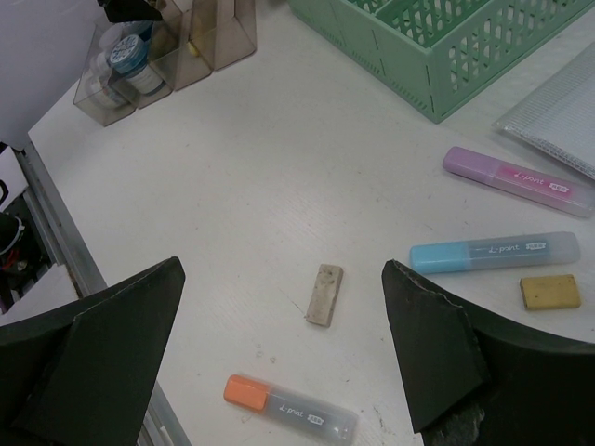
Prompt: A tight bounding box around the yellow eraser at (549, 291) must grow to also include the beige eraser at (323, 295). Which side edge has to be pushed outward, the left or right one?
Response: Left.

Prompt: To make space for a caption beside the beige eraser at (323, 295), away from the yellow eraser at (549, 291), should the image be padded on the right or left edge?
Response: Left.

